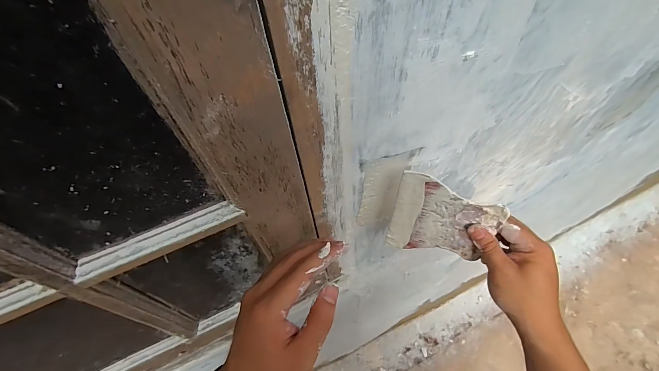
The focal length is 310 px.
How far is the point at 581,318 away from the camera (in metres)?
1.204

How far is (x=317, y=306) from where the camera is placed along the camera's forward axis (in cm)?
22.6

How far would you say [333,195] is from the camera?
325 millimetres

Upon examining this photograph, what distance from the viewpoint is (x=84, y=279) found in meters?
0.255

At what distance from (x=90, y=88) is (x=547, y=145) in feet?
1.834

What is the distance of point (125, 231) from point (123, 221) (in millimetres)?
15

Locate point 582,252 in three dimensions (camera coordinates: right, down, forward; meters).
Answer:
(1.084, 0.289, 1.321)

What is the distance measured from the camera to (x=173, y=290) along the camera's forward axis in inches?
14.03

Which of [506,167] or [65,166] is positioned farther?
[506,167]

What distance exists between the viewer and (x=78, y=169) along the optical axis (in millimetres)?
195

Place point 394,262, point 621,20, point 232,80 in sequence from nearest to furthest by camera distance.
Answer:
point 232,80, point 621,20, point 394,262

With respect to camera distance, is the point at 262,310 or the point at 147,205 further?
the point at 147,205

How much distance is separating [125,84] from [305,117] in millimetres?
108

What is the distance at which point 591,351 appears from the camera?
3.772 ft

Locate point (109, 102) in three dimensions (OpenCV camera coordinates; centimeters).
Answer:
(-12.1, -4.5, 17.4)

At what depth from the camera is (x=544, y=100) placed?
36.2 cm

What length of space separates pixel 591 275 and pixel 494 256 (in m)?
1.376

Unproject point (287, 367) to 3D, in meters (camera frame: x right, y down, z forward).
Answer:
(-0.029, 0.127, 0.219)

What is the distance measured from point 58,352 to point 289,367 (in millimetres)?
296

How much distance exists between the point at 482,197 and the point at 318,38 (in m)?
0.444

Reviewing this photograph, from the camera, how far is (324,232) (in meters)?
0.375

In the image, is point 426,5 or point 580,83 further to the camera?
point 580,83

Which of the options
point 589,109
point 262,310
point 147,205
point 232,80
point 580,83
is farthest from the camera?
point 589,109
